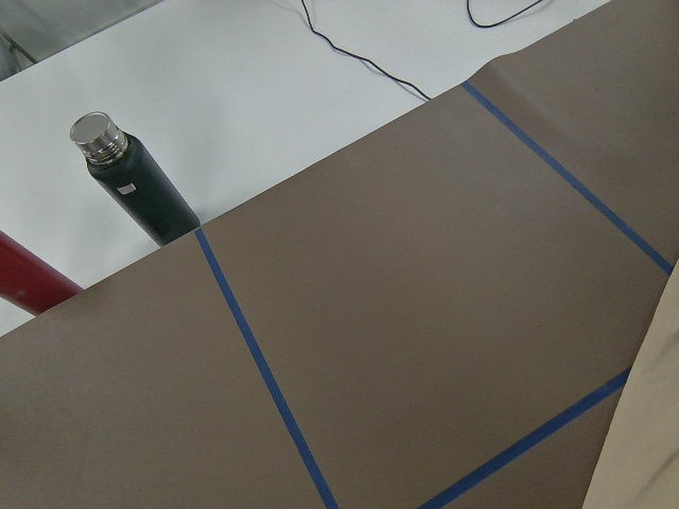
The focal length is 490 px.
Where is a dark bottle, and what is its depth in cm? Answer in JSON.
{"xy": [139, 179], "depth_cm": 58.6}
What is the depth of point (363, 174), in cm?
61.5
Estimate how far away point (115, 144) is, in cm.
55.5
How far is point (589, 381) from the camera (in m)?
0.46
